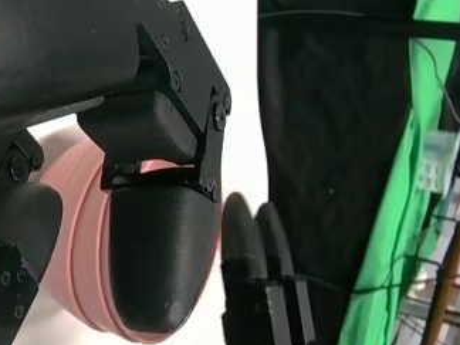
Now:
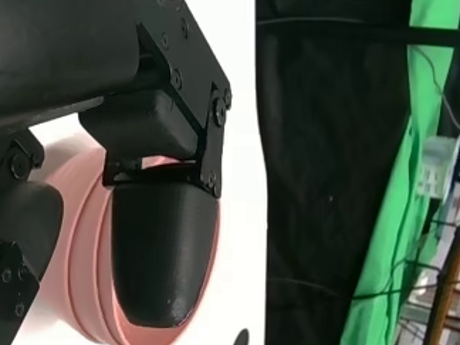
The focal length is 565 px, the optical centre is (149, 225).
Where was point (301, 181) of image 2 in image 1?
[302, 174]
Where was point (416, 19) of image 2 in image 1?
[420, 12]
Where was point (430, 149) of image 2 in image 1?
[431, 144]
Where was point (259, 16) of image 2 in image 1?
[260, 8]
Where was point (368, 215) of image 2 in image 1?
[368, 208]
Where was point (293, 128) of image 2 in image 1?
[294, 121]
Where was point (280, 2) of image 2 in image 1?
out of view
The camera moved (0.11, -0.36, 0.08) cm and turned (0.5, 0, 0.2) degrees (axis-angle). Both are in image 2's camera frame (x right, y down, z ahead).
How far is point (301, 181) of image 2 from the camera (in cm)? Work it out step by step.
Same point in image 1: (302, 174)
Lens distortion: small
With the camera's turn undone = (302, 174) rotated by (-0.5, 0, -0.2) degrees = (302, 178)
Disparity in y = 178 - 181 = -3 px, too small to triangulate
Depth by eye ≈ 97.1 cm
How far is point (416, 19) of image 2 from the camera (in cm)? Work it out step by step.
Same point in image 1: (420, 12)
Lens distortion: small
With the camera's turn undone = (420, 12) rotated by (-0.5, 0, -0.2) degrees = (418, 17)
Disparity in x = 418 - 416 = 2 px, too small to triangulate
Depth by eye ≈ 74.7 cm
